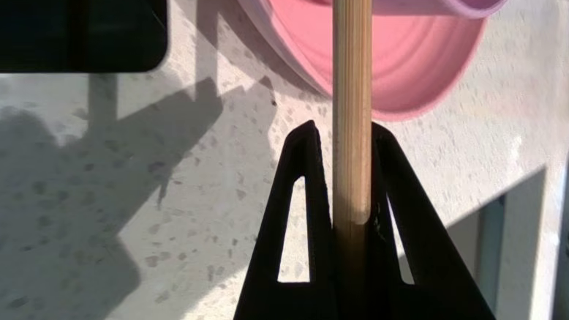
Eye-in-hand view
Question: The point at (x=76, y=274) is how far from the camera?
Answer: 12.4 centimetres

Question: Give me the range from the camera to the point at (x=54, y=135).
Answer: 11.6 centimetres

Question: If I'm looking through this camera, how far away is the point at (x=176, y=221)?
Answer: 14.5 centimetres

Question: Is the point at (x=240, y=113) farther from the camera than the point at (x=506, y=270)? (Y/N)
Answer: N

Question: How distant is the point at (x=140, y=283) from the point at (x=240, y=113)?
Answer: 6.2 centimetres

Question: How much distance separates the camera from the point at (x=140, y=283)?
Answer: 13.8 centimetres

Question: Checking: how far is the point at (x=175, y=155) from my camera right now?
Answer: 14.2 centimetres

